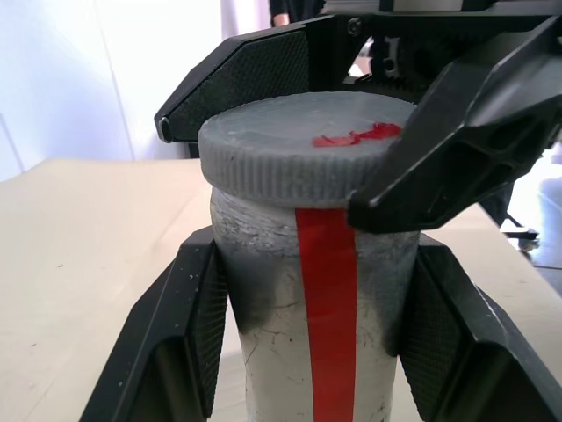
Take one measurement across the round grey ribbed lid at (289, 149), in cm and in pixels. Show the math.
Real span ≈ 3.5 cm
Edges: (199, 149), (386, 149)
Span in the image = 386 - 199 = 187 px
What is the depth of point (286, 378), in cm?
7.8
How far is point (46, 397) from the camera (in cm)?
24.3
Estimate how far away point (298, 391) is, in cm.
7.8
